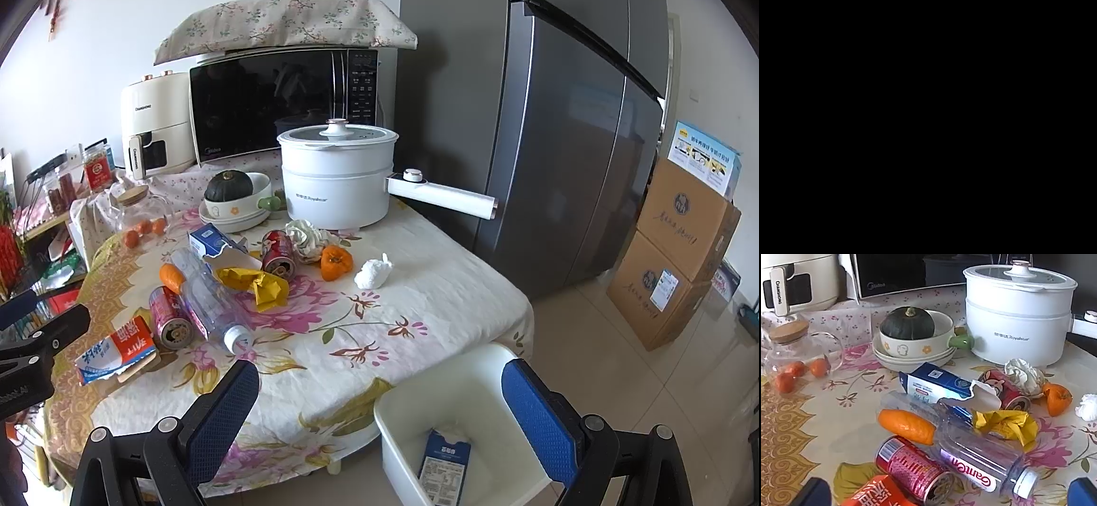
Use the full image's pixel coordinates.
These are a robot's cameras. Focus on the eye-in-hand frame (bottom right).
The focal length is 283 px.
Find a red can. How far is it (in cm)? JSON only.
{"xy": [915, 470], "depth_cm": 29.0}
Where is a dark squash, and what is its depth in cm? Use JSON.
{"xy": [908, 324], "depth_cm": 50.3}
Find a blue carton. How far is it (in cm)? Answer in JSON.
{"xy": [938, 383], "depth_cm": 36.5}
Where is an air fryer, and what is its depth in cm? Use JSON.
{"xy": [796, 255], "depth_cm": 52.3}
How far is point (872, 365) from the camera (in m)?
0.577
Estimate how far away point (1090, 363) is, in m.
0.571
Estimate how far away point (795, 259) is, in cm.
52.7
